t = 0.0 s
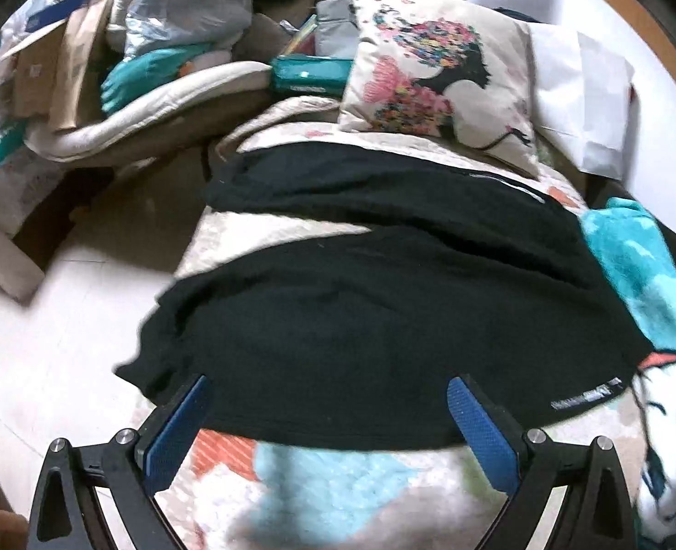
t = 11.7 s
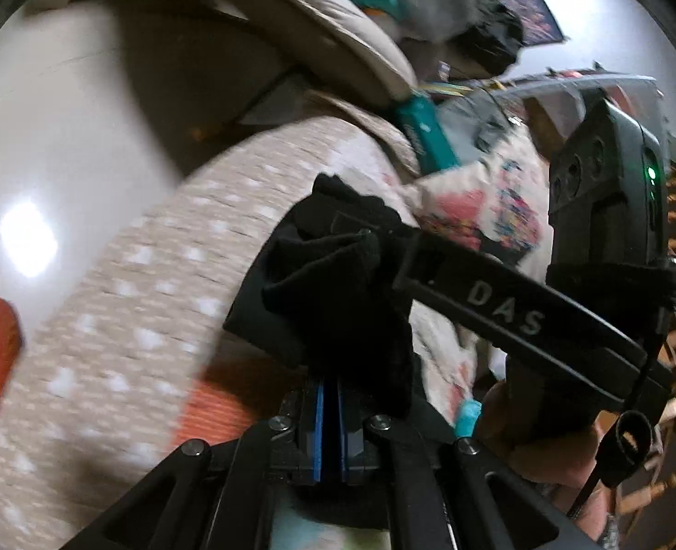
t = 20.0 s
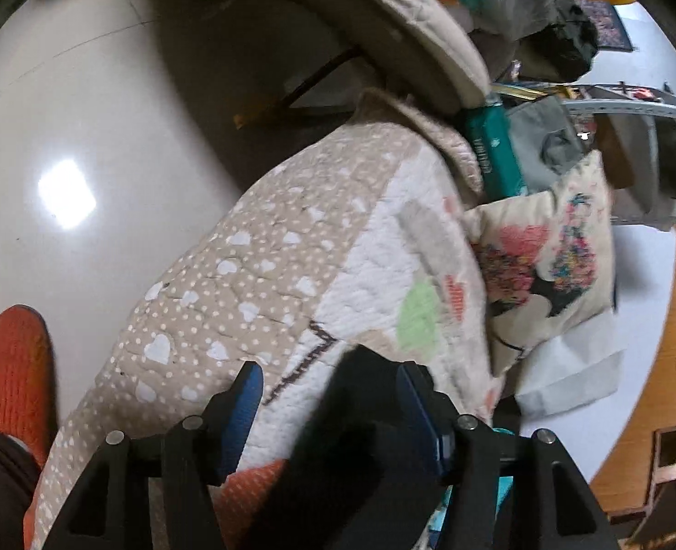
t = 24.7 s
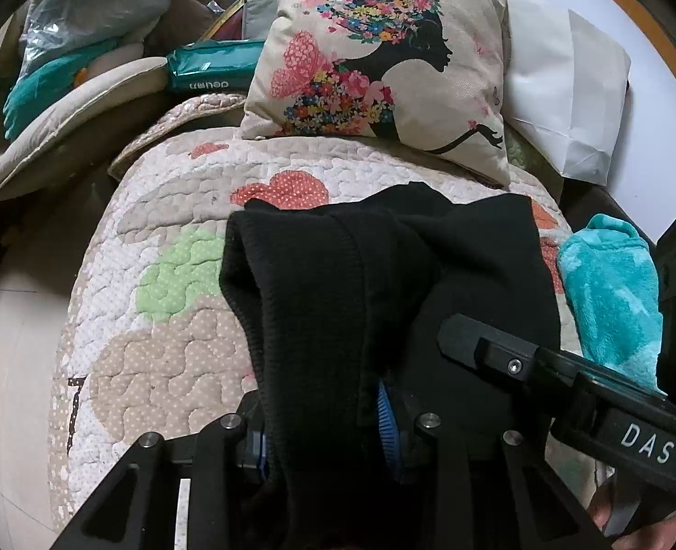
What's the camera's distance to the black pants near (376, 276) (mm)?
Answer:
94
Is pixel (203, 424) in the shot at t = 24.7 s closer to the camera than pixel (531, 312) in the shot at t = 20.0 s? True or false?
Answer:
true
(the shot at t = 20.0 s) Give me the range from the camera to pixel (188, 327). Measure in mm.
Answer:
146
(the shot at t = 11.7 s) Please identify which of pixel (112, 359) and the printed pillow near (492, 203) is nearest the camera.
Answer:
pixel (112, 359)
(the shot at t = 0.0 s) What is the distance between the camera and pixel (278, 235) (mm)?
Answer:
259
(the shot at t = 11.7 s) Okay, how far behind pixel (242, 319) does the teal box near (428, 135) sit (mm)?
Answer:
359
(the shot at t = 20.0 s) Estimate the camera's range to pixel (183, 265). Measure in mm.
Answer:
169
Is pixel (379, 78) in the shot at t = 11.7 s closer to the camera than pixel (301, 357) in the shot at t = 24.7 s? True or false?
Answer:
false
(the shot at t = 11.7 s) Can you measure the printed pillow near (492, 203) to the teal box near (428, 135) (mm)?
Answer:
176
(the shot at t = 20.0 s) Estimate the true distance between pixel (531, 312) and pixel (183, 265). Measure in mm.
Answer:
520
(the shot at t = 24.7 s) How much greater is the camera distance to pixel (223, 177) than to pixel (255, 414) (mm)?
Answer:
183
